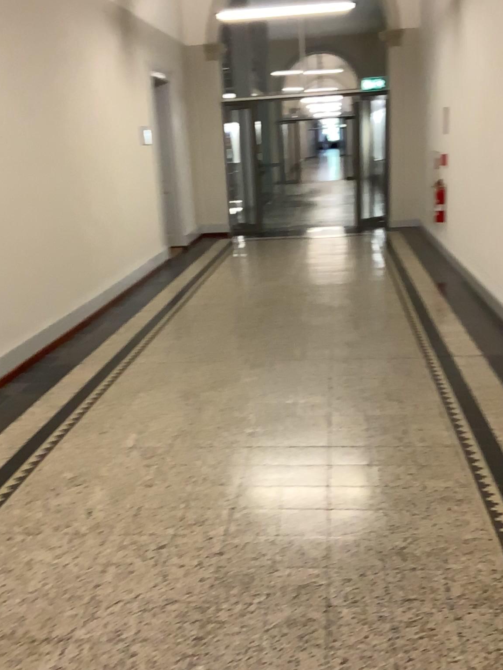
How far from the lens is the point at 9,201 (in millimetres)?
4872

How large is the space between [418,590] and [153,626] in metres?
0.88

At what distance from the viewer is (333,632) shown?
86.8 inches

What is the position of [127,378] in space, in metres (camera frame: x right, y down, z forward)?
(-0.83, 0.29, 4.69)

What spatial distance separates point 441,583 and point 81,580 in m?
1.25

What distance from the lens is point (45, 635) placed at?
227cm

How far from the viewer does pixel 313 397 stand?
416 cm

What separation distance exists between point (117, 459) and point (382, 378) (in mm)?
1770

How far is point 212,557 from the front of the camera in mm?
2629

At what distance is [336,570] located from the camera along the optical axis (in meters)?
2.51

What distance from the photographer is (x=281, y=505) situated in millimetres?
2966

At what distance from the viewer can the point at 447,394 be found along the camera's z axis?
406cm

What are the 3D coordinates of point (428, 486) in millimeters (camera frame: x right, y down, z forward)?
(762, 650, 3050)

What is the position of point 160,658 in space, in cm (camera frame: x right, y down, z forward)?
(-27, 97, 214)

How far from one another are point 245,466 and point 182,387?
1228 mm

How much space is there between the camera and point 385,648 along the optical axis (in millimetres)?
2123
